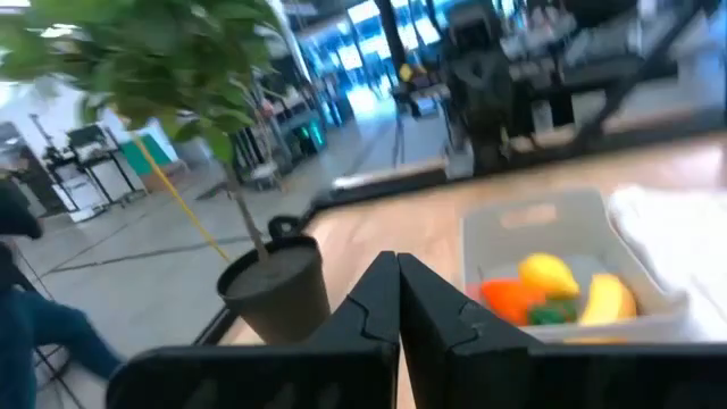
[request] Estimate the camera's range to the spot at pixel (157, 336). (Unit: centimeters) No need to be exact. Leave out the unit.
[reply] 219
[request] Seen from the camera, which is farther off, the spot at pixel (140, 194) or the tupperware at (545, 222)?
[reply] spot at pixel (140, 194)
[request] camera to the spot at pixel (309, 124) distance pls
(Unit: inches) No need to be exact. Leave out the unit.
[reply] 191
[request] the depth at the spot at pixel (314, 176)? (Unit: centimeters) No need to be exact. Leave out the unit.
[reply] 394
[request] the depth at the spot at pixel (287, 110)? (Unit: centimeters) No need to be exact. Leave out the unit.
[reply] 475
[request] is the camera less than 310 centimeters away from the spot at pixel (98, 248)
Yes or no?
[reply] no
